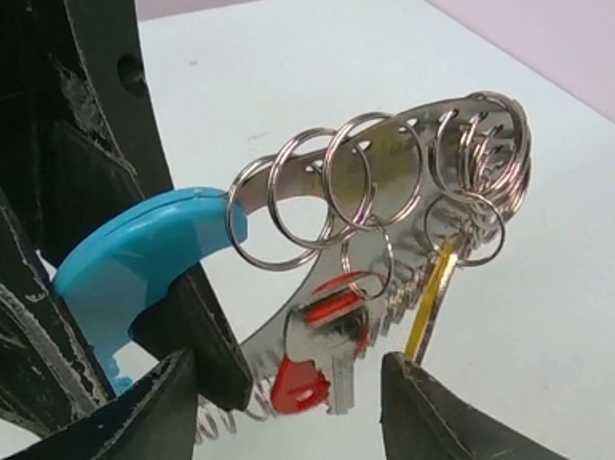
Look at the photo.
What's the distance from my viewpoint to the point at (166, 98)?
Close to 620 millimetres.
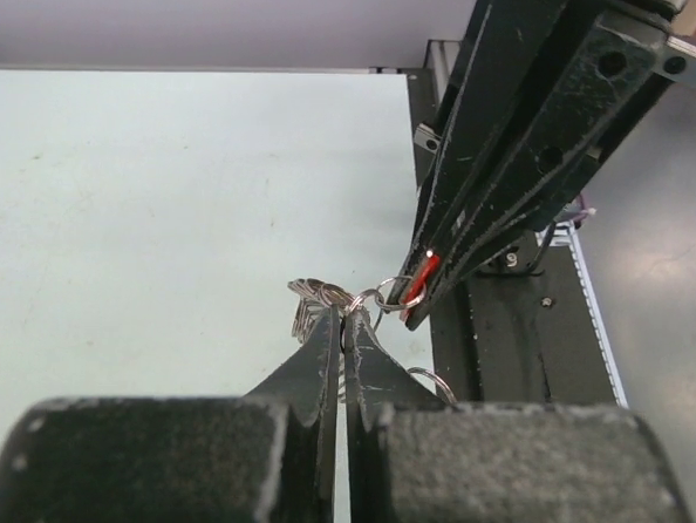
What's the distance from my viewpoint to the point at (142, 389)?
Close to 407 millimetres.
